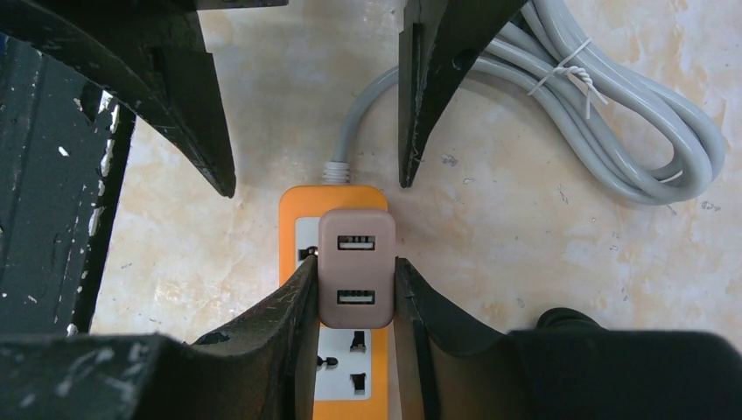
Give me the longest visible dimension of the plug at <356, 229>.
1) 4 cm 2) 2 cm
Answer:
1
